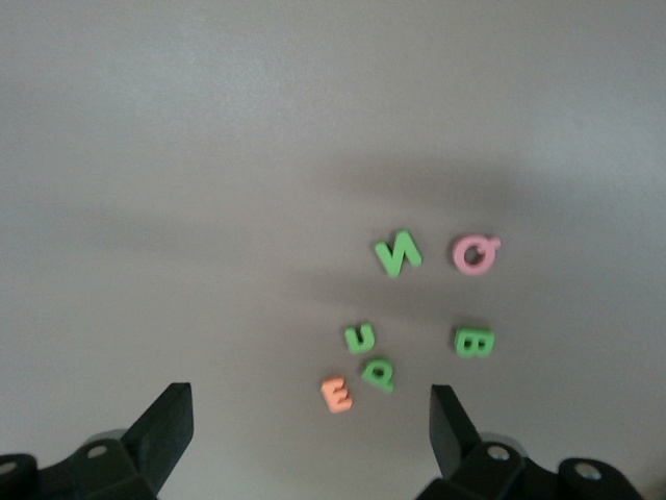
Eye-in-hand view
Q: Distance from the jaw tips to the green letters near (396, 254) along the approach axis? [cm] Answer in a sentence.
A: Counting only the direction the gripper points, the green letters near (396, 254) is ahead of the jaw tips by 17.5 centimeters.
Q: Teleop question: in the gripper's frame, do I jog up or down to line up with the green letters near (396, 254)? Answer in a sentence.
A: For pointing at the green letters near (396, 254), the required vertical shift in the gripper's own frame is up.
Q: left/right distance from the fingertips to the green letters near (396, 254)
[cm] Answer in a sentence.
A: The sideways correction needed to align the end effector with the green letters near (396, 254) is 6.0 centimeters right.
